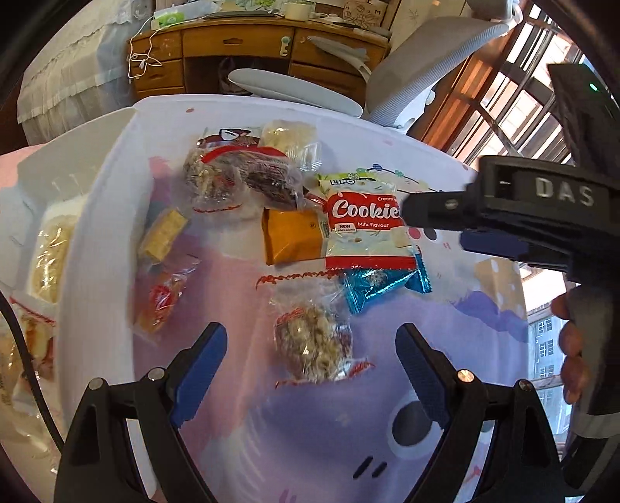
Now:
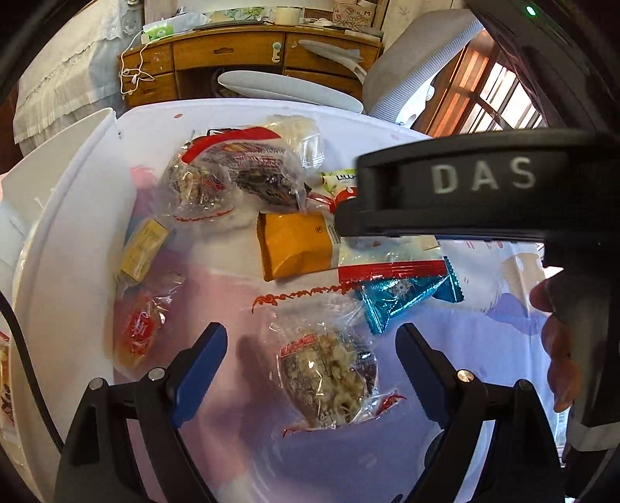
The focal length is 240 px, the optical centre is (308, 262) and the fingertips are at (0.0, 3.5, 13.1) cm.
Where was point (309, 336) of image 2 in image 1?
[299, 309]
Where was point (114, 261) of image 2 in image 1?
[136, 241]
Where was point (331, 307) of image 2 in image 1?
[318, 288]
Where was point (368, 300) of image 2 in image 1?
[349, 285]
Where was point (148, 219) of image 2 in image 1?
[170, 209]
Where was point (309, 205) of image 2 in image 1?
[305, 204]
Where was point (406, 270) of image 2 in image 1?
[381, 262]
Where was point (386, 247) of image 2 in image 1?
[366, 243]
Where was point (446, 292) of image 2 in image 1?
[416, 284]
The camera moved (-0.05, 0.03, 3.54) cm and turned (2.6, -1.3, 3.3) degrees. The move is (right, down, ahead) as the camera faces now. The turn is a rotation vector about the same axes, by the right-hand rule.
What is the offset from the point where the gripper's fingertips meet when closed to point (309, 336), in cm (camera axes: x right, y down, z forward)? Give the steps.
Same point in image 1: (299, 309)
Lens distortion: too large to triangulate
Depth by eye ~ 11.4 cm
Right of the camera = (x - centre x) * depth / focal length = (309 - 308) * 11.4 / 240 = 0.0 cm
Down from the camera = (y - centre y) * depth / focal length = (336 - 262) * 11.4 / 240 = 3.5 cm
Offset = (right, down, depth) - fingertips = (0.0, 3.5, 11.4) - (0.0, 3.5, 13.1) = (0.0, 0.0, -1.7) cm
Between the fingers? yes
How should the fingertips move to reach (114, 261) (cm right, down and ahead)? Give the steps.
Same point in image 1: (136, 241)
Lens distortion: too large to triangulate
Depth by eye ~ 12.8 cm
Right of the camera ~ -13.7 cm
Down from the camera ~ -0.1 cm
Offset = (right, down, depth) - fingertips = (-13.7, -0.1, 12.8) - (0.0, 3.5, 13.1) = (-13.7, -3.6, -0.3) cm
Between the fingers? no
